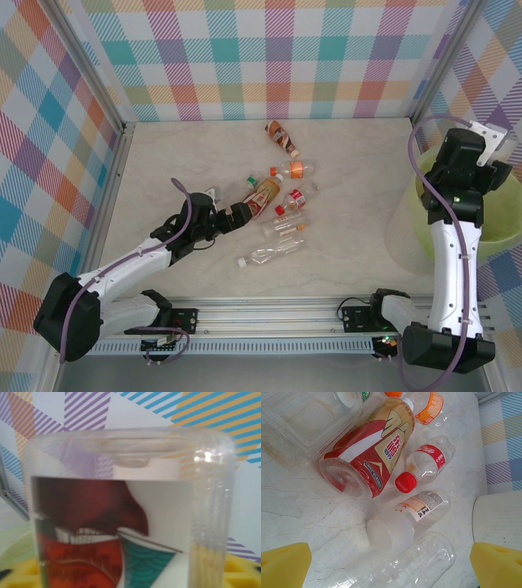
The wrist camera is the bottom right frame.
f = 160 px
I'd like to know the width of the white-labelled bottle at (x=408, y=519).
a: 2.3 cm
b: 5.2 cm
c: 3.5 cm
b
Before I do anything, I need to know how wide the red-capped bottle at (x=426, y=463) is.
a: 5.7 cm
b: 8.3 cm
a
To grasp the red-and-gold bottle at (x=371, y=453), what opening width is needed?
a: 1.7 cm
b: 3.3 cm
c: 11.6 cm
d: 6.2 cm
d
